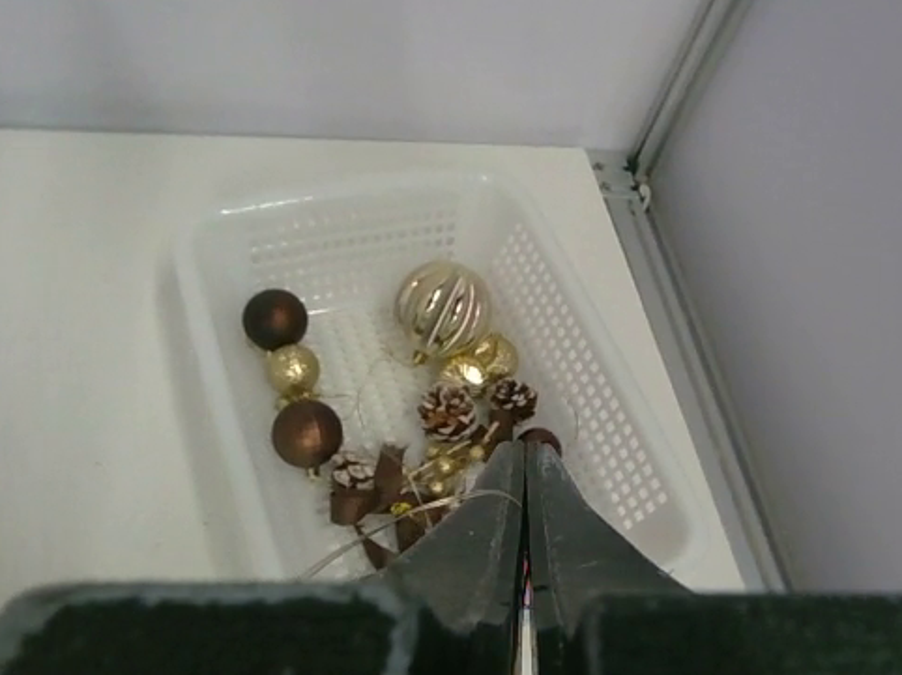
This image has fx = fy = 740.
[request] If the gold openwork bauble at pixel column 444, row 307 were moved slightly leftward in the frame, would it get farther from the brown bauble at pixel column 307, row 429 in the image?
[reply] no
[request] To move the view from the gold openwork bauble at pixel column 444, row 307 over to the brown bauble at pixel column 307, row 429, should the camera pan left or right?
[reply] left
